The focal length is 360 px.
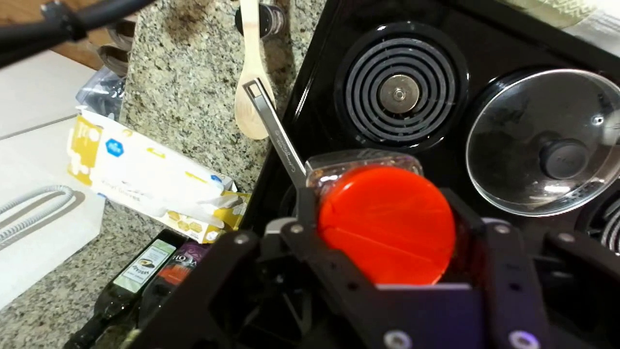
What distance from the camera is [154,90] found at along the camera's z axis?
617 millimetres

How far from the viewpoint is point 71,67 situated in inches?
56.56

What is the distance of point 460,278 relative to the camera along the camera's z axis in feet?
0.442

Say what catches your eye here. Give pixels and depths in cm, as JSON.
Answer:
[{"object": "bright orange-red lid", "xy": [387, 225], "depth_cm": 13.7}]

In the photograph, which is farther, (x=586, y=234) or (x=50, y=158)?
(x=50, y=158)

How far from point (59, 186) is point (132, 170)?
0.325 metres

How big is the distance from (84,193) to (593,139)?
0.993 meters

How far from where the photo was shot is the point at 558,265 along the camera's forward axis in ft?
0.370

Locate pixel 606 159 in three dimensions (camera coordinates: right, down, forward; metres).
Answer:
(0.405, -0.022, 0.489)

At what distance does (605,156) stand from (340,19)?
1.342 ft

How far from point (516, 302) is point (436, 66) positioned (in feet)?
1.472

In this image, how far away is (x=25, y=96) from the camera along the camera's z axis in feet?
3.681

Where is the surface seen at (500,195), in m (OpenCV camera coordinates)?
(0.275, 0.028, 0.519)

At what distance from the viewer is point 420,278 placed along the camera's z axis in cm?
13.6

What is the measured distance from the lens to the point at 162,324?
81 millimetres

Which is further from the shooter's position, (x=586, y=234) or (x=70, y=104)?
(x=70, y=104)

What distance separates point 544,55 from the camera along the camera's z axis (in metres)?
0.463

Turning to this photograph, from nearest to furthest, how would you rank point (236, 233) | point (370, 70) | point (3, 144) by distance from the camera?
point (236, 233), point (370, 70), point (3, 144)
